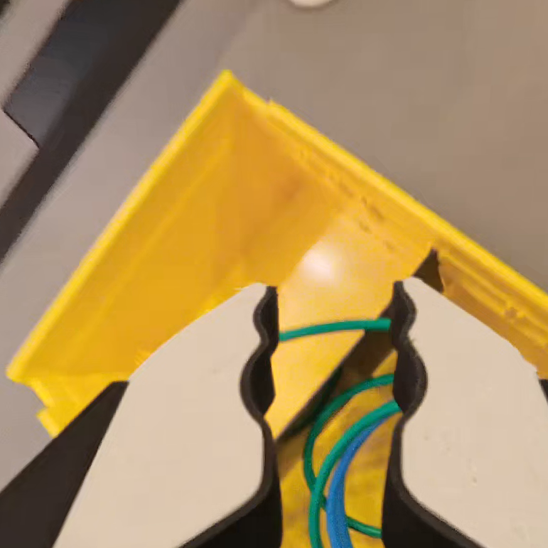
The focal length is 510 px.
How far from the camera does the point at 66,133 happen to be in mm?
484

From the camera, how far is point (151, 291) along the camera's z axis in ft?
1.105

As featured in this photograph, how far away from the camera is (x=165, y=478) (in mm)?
73

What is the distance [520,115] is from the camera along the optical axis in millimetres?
308

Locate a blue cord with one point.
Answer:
(337, 516)

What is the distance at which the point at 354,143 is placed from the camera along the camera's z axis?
1.167 feet

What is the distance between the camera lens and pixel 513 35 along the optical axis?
322mm

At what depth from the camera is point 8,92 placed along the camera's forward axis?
530 millimetres

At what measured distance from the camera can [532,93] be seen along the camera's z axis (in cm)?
30.8

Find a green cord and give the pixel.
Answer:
(321,476)
